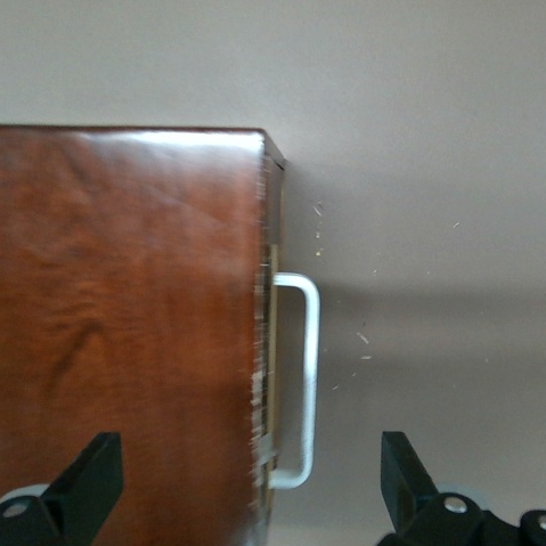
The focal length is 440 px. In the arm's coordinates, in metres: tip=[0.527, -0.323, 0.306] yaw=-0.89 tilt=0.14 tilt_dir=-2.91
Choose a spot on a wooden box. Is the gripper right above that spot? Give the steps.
Wooden box: at (83, 332)
Spot straight below the gripper: (287, 275)
Error right in the image ~ -0.115 m
Error up in the image ~ 0.009 m, after correcting for the viewing angle (in raw pixels, the point is below the landing spot)
Image right, in the arm's axes = (cos(yaw), sin(yaw)) = (cos(-0.89), sin(-0.89)) = (0.629, -0.777)
Image up, in the arm's axes = (-sin(yaw), cos(yaw)) = (0.777, 0.629)
Move = error right * image right + error up * image up = -0.115 * (0.629, -0.777) + 0.009 * (0.777, 0.629) = (-0.065, 0.095) m
New position = tip + move = (0.527, -0.323) + (-0.065, 0.095) = (0.462, -0.228) m
Length of the move = sqrt((-0.065)**2 + 0.095**2) = 0.115 m
Lined up (within 0.02 m)? 0.115 >= 0.02, so no
